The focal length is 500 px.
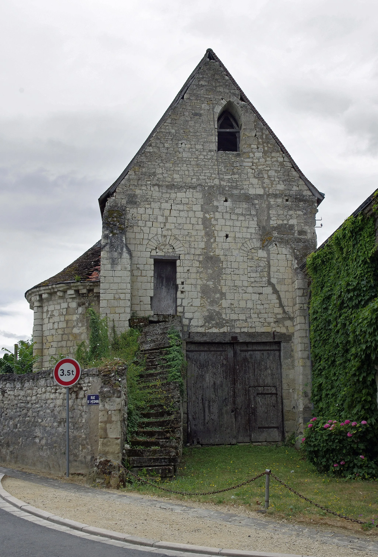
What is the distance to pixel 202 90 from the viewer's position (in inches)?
562

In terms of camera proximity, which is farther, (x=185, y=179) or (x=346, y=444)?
(x=185, y=179)

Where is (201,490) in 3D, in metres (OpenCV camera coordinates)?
(0.19, 3.29, 7.74)

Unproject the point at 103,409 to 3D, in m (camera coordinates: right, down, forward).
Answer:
(-1.45, 2.21, 8.43)

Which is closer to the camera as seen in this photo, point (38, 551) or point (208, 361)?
point (38, 551)

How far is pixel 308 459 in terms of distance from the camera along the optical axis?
986cm

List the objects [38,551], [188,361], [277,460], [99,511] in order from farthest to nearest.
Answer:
[188,361] > [277,460] > [99,511] > [38,551]

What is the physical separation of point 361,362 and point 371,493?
2361 mm

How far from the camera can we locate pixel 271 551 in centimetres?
497

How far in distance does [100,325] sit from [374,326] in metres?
6.65

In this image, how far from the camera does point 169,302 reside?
43.2ft

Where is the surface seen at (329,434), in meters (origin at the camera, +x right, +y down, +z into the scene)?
(2.64, 2.94, 9.41)

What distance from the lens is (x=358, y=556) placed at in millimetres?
4898

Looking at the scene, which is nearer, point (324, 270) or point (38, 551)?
point (38, 551)

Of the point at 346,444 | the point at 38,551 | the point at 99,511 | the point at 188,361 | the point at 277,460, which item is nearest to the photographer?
the point at 38,551

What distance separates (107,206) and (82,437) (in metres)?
6.52

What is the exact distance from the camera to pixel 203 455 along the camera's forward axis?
11.4m

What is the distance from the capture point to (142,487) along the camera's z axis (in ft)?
25.5

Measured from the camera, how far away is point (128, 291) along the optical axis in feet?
41.7

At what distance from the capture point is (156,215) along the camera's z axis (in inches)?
527

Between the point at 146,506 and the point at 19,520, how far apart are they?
1.63 metres

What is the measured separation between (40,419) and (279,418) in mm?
6145

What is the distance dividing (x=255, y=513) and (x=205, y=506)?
2.48ft
